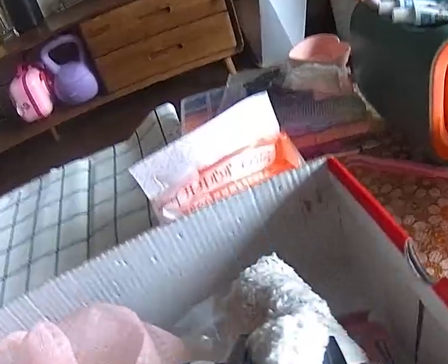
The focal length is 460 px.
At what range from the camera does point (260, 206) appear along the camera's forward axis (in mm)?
270

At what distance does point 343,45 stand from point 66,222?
357 millimetres

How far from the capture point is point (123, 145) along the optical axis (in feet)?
1.86

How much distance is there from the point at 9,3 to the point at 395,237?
1.76 metres

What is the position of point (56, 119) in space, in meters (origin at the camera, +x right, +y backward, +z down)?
(-0.616, -1.577, -0.235)

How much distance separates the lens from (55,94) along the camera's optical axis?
5.215ft

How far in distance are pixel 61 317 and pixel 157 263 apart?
0.07m

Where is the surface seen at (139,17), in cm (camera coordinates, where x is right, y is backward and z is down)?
(-29.1, -143.0, -54.9)

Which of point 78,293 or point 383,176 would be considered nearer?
point 78,293

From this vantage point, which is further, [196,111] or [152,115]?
[152,115]

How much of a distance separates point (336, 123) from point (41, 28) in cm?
144.3

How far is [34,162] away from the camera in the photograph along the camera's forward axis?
1.68m

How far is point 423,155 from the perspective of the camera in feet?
1.23

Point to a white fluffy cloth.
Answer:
(284, 324)

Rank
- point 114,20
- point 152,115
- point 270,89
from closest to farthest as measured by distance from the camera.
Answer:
point 270,89 → point 152,115 → point 114,20

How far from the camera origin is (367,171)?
399 mm

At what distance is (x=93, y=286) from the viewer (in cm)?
26.2

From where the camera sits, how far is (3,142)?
160.9 centimetres
